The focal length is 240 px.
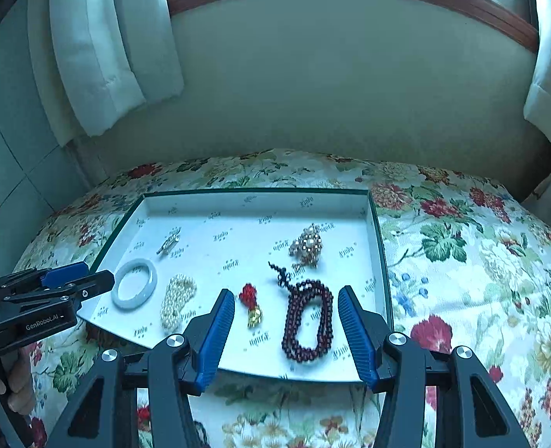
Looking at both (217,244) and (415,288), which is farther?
(217,244)

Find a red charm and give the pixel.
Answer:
[250, 298]

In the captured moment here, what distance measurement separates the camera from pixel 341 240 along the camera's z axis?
26.1 centimetres

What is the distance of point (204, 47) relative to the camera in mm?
375

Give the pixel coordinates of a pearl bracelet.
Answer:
(177, 298)

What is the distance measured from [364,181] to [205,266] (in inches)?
10.88

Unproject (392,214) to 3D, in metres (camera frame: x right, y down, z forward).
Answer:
(0.162, -0.015, 0.303)

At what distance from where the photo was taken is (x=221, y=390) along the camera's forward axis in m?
0.160

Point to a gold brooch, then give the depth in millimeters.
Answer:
(306, 246), 239 millimeters

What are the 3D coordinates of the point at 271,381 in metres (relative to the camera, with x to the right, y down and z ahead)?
(-0.005, 0.128, 0.164)

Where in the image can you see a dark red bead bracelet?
(308,324)

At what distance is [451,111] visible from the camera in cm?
35.9

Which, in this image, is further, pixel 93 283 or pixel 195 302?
pixel 195 302

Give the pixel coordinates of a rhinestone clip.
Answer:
(169, 242)

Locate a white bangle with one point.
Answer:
[134, 283]

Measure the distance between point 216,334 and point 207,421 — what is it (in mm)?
133

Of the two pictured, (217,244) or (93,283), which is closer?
(93,283)

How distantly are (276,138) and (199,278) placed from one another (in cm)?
35.9

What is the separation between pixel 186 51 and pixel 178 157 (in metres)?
0.263

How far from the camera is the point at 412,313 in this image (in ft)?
0.614

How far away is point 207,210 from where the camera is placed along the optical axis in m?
0.326

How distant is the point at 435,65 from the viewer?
30.8cm

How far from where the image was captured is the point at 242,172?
1.307 ft
